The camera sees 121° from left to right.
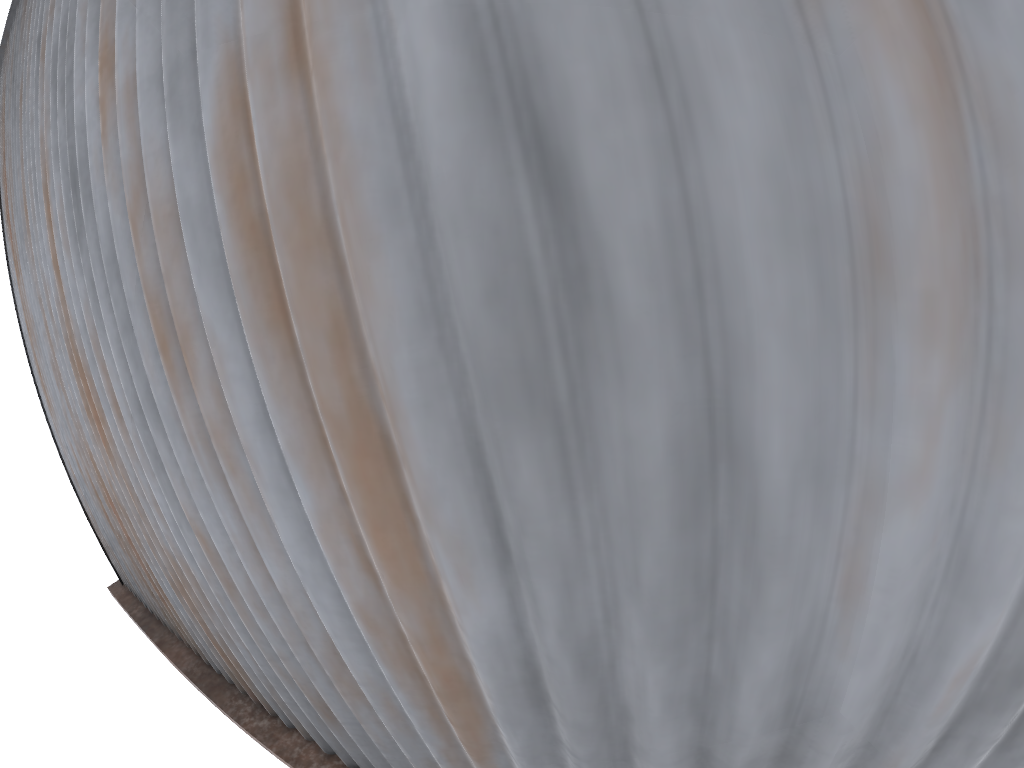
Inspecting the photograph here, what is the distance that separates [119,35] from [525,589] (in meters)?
0.775

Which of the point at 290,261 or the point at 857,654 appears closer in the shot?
the point at 857,654

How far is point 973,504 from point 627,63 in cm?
29.3

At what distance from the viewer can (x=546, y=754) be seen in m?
0.419

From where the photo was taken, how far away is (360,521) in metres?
0.375

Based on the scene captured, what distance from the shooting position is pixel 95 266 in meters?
0.537

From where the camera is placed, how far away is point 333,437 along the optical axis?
1.150ft

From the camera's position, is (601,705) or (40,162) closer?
(601,705)

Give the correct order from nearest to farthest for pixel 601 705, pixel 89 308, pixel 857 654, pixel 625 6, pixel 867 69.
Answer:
pixel 867 69, pixel 625 6, pixel 857 654, pixel 601 705, pixel 89 308

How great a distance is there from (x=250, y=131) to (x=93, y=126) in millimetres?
454

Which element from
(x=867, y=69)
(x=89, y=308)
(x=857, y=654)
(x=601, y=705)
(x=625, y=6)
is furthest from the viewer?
(x=89, y=308)

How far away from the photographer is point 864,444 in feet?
0.653

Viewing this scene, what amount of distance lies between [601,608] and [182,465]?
0.565 meters

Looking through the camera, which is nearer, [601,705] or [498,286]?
[498,286]

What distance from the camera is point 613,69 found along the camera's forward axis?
189mm

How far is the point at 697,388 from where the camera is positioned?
23.3 centimetres

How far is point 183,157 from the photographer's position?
348 mm

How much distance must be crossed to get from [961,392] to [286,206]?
41.8cm

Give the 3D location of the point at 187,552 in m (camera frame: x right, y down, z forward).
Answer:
(-0.597, 0.310, 0.718)

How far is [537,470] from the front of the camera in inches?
11.00

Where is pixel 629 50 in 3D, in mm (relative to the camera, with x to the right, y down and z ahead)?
(55, -157, 187)

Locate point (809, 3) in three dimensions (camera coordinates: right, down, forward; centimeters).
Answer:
(13.4, -17.2, 14.1)

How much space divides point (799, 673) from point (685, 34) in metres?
0.389
